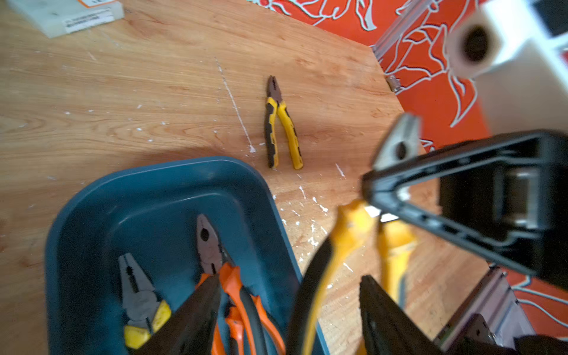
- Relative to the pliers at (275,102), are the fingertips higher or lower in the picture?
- lower
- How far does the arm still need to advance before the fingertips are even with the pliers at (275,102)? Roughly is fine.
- ~12 in
